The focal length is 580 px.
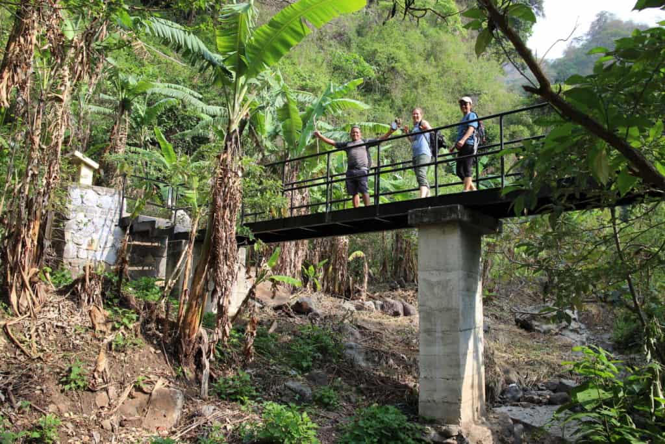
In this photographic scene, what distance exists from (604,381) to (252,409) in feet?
14.9

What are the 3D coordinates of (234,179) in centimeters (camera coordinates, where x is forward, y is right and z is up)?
(860, -145, 63)

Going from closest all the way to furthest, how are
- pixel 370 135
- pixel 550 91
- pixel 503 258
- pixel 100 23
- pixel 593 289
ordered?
pixel 550 91
pixel 593 289
pixel 100 23
pixel 503 258
pixel 370 135

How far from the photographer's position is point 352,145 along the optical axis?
9.48 meters

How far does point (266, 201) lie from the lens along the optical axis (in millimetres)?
10461

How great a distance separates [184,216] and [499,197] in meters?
7.63

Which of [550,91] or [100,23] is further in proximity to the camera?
[100,23]

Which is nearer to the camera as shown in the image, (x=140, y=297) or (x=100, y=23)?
(x=100, y=23)

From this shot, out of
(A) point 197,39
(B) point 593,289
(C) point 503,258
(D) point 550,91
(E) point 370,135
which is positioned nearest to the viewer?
(D) point 550,91

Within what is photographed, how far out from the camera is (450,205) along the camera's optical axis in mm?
8156

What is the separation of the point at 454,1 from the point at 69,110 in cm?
3013

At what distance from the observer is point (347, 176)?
33.2 feet

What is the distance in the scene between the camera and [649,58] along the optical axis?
8.58 ft

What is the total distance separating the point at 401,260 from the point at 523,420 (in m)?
9.69

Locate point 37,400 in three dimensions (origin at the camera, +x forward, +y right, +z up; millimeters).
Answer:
(6840, -3485, -2113)

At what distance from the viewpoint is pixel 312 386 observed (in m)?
9.30

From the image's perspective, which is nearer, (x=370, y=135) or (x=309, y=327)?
(x=309, y=327)

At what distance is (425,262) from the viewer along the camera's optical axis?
8.46m

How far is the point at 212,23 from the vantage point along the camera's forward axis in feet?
28.6

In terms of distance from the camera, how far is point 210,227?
8.66 meters

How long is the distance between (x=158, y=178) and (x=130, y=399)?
10363 millimetres

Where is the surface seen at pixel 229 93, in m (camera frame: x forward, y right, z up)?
(9.78, -1.74, 2.18)

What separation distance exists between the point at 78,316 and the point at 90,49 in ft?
13.0
